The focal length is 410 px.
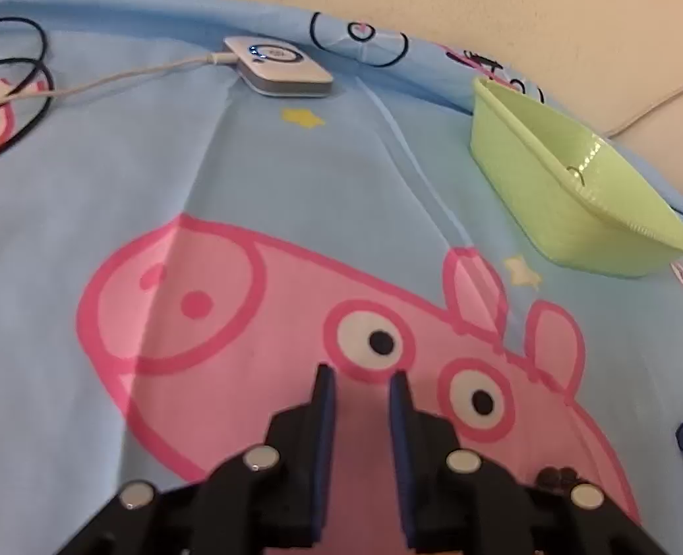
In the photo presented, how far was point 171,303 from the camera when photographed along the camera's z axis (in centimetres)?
12.8

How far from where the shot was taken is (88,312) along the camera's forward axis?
114mm

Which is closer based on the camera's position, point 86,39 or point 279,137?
point 279,137

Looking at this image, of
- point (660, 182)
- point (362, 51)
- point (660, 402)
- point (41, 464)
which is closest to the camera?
point (41, 464)

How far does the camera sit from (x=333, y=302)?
0.150 metres

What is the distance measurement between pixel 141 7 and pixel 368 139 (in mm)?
223

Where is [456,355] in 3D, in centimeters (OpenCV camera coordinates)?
(4.4, 3.0, 15.1)

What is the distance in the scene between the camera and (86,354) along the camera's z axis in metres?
0.105

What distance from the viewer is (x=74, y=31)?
236 mm

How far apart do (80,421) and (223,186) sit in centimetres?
11.6

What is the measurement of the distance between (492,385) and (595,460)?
6.1cm

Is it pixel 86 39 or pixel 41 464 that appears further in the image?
pixel 86 39

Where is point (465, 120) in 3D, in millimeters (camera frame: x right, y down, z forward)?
(106, -137, 323)

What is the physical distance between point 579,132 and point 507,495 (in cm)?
35.9

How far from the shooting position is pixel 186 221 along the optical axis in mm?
152

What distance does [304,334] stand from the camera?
0.137 meters

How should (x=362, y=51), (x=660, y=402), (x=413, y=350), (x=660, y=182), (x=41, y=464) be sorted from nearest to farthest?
1. (x=41, y=464)
2. (x=413, y=350)
3. (x=660, y=402)
4. (x=362, y=51)
5. (x=660, y=182)

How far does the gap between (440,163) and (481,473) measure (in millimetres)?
214

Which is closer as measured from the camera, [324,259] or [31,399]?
[31,399]

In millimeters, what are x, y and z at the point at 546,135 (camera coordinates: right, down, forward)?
(179, -127, 312)

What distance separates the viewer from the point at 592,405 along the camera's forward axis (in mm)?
156

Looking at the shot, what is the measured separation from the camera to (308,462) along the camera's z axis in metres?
0.080

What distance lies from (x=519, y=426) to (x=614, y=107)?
0.416 m
